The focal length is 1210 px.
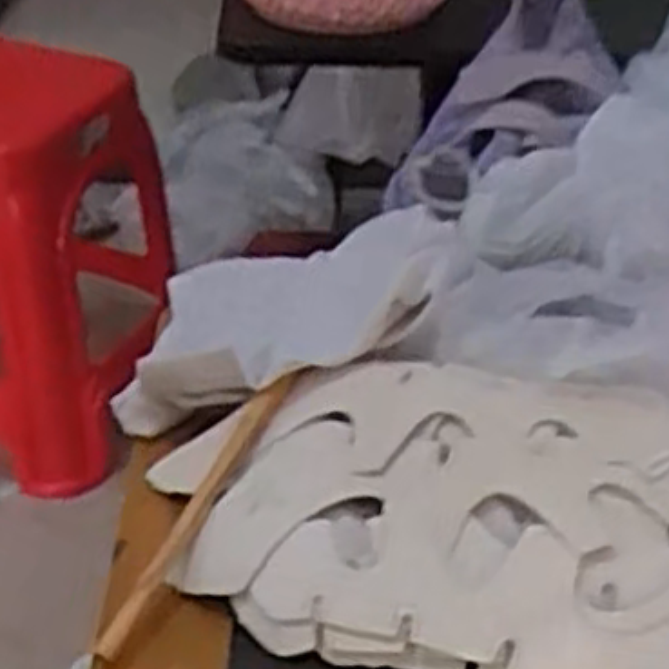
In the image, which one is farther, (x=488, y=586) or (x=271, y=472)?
(x=271, y=472)

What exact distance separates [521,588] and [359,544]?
65mm

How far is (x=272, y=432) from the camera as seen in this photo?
51.6cm

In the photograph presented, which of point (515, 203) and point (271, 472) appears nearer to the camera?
point (271, 472)

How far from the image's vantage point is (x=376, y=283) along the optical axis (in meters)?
0.580

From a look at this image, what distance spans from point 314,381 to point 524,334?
3.64 inches

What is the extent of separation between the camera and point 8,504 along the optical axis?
5.280 feet

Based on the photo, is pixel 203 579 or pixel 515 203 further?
pixel 515 203

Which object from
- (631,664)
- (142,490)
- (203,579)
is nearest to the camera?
(631,664)

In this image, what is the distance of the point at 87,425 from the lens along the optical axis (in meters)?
1.535

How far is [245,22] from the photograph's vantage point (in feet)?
3.368

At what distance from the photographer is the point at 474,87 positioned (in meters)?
0.893

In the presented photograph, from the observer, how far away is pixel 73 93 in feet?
5.130

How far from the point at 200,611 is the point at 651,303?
22.2 cm

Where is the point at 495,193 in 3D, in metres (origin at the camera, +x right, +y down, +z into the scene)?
(0.089, -0.078, 0.693)

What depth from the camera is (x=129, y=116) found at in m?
1.629

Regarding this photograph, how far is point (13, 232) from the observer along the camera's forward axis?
4.742 feet

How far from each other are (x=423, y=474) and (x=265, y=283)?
0.179 m

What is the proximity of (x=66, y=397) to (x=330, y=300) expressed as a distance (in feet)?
3.279

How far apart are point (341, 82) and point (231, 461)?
154.3cm

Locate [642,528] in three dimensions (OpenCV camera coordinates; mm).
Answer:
(114, 72, 451)

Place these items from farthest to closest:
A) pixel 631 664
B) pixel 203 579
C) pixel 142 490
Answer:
pixel 142 490 → pixel 203 579 → pixel 631 664

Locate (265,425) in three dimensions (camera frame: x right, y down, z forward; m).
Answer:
(-0.030, 0.040, 0.523)
